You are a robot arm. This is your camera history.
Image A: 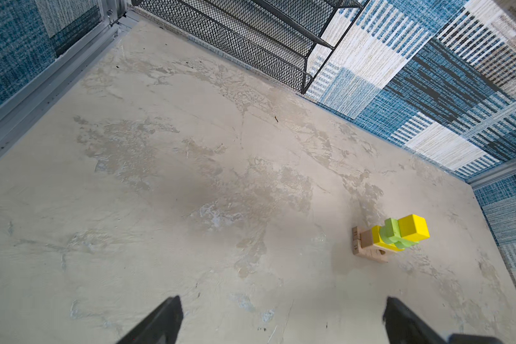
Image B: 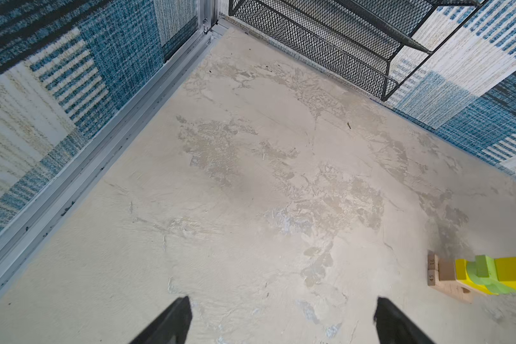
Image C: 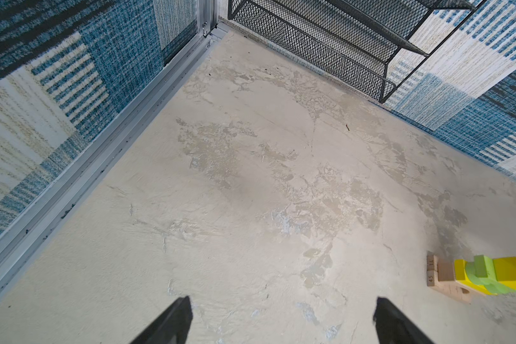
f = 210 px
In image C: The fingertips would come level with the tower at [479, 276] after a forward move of 14.3 cm.
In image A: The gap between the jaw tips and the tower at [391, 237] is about 32.4 cm.
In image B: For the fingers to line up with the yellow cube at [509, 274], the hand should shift 30.6 cm right.
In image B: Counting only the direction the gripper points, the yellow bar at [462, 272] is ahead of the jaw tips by 16.0 cm.
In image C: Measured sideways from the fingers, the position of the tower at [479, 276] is 28.3 cm right.
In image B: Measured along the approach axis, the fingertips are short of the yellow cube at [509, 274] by 13.2 cm.
